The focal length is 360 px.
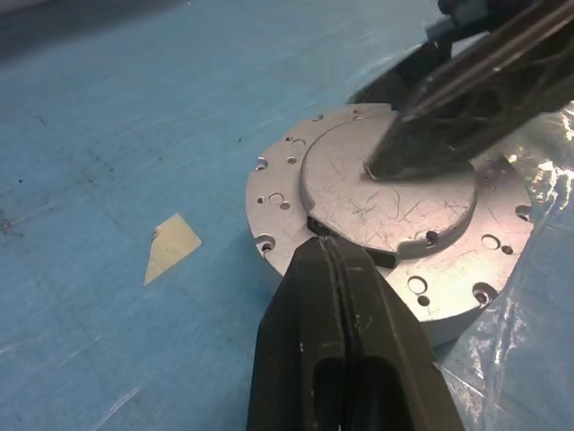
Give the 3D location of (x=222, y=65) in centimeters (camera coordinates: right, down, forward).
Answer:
(-5.1, -12.1, 27.4)

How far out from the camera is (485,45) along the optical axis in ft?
0.321

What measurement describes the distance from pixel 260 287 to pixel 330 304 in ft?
0.263

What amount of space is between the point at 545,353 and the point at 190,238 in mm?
146

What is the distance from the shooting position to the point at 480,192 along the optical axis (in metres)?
0.115

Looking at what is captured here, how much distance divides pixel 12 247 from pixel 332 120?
0.535 ft

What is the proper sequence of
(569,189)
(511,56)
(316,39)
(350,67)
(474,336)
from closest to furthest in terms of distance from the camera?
(511,56)
(474,336)
(569,189)
(350,67)
(316,39)

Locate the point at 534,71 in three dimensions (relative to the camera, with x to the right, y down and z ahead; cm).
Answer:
(6.7, -4.1, 9.5)

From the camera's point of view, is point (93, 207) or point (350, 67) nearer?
point (93, 207)

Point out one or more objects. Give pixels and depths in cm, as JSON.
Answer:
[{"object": "small beige scrap", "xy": [172, 244], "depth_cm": 16.0}]

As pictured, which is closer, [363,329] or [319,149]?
[363,329]

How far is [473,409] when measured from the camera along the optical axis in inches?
4.39

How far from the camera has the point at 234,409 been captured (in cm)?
11.4

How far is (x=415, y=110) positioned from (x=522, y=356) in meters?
0.094

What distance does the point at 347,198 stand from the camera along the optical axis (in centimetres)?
11.1

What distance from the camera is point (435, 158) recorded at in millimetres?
109

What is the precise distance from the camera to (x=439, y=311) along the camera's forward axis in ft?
0.308

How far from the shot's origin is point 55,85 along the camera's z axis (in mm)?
272
